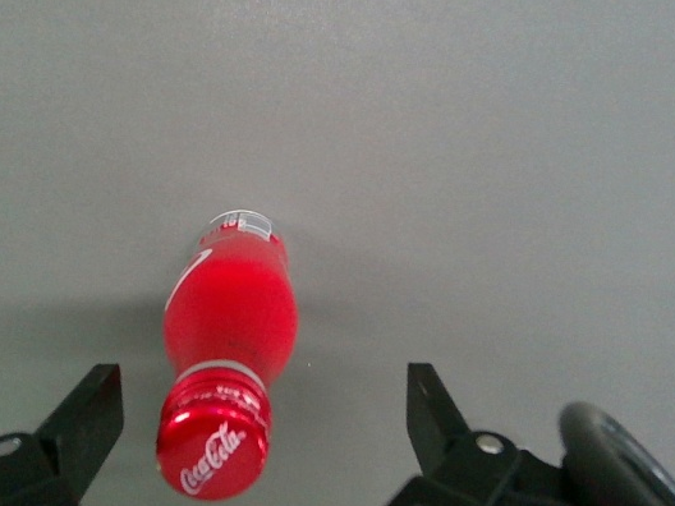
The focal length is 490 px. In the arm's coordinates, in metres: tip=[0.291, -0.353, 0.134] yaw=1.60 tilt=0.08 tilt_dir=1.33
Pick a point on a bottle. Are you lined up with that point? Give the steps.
Bottle: pixel (232, 311)
Spot straight below the gripper: (258, 373)
Offset right in the picture ≈ -0.007 m
Offset up in the picture ≈ 0.022 m
Picture right, in the arm's axes = (cos(yaw), sin(yaw)) = (cos(1.60), sin(1.60)) = (-0.029, 1.000)
Picture up, in the arm's axes = (-sin(yaw), cos(yaw)) = (-1.000, -0.029)
Move = offset right × picture right + offset up × picture up = -0.007 × (-0.029, 1.000) + 0.022 × (-1.000, -0.029) = (-0.022, -0.008) m
New position = tip + move = (0.291, -0.353) + (-0.022, -0.008) = (0.269, -0.361) m
Distance to move = √((-0.022)² + (-0.008)²) = 0.023 m
Lined up (within 0.02 m)? 0.023 ≥ 0.02, so no
